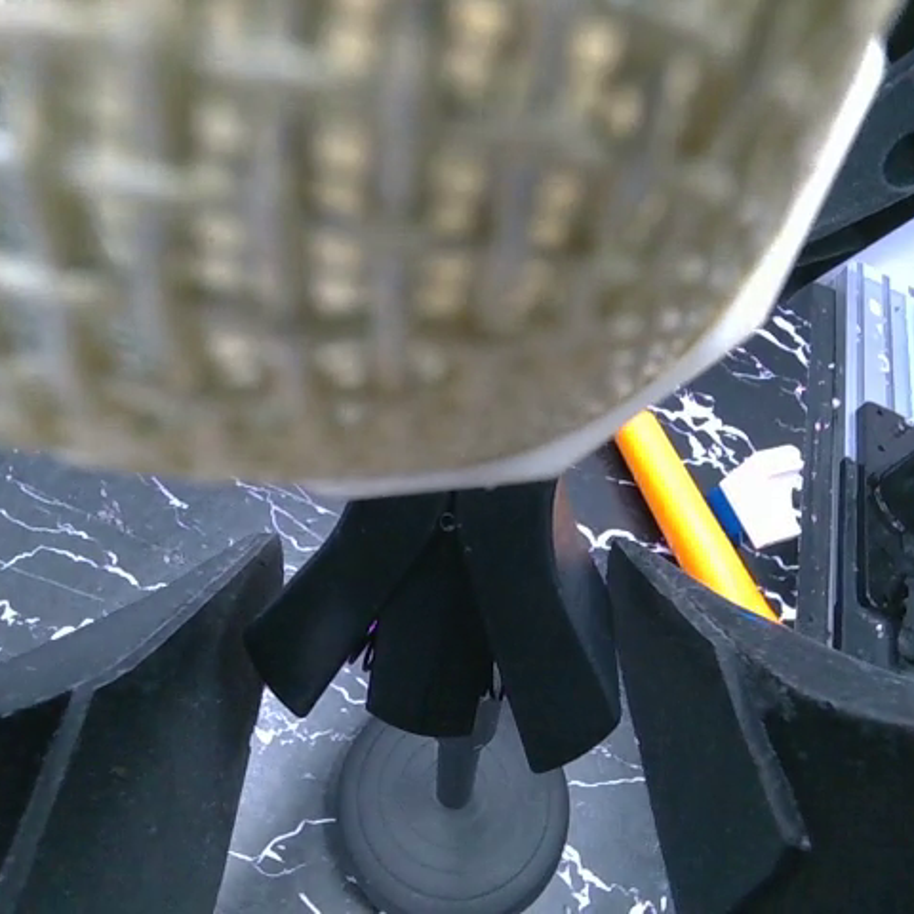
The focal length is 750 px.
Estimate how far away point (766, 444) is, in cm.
56.9
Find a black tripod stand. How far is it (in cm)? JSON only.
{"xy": [448, 589], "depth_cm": 10.1}
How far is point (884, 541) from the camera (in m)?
0.538
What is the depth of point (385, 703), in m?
0.110
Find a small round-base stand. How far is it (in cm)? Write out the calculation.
Position in the image: (452, 829)
Opposite edges: (337, 806), (568, 806)
Apparent span = 568 - 337 = 231 px
True span: about 11.3 cm
Depth = focal length * true span / apparent span = 750 * 11.3 / 231 = 36.7 cm
